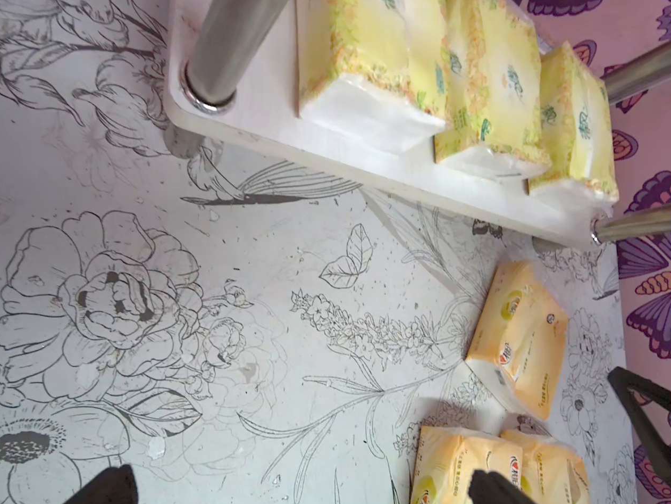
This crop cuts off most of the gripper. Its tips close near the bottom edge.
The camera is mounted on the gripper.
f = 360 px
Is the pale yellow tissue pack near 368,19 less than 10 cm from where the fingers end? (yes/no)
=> no
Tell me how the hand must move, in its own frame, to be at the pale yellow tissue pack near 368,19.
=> 3.4 cm right; 12.0 cm up; 16.3 cm forward
